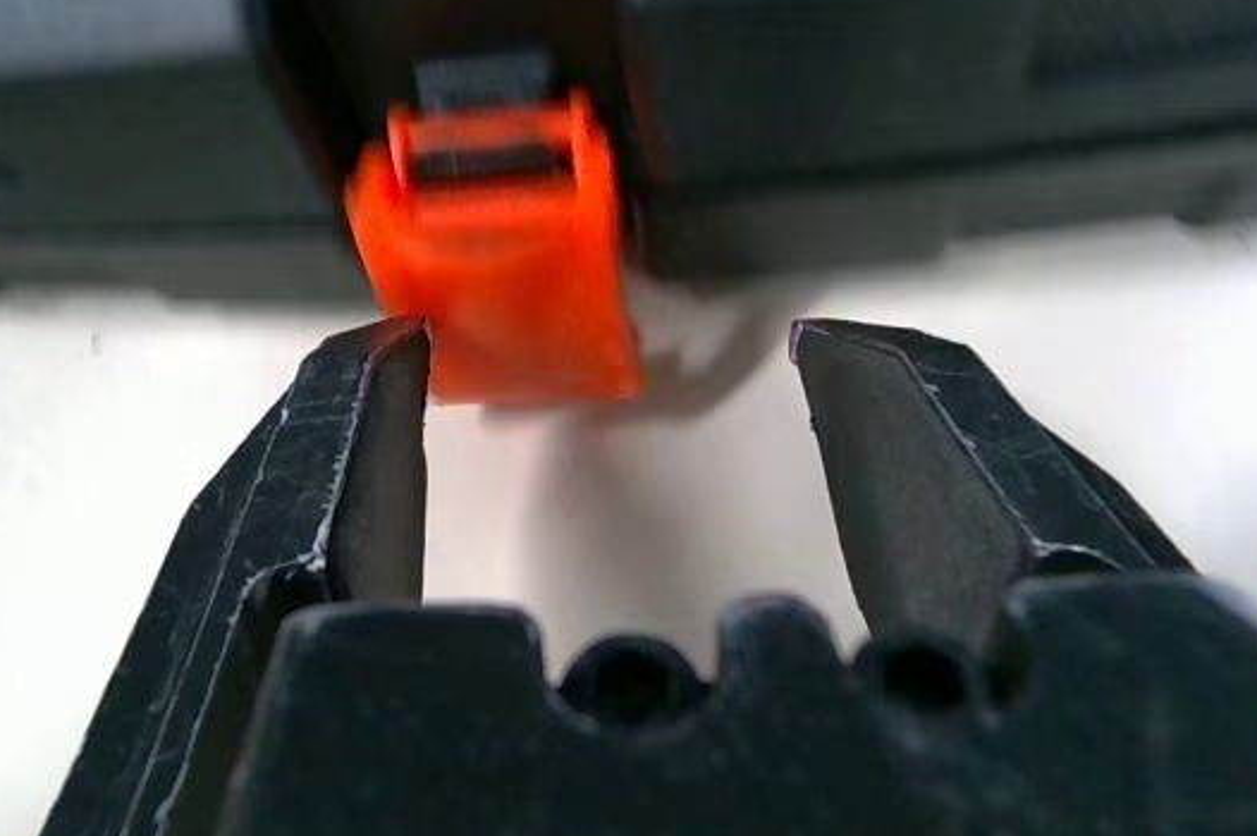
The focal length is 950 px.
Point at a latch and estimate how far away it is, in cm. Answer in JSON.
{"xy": [505, 268], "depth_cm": 10.6}
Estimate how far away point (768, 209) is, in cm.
11.0
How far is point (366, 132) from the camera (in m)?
0.11
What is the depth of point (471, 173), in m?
0.10
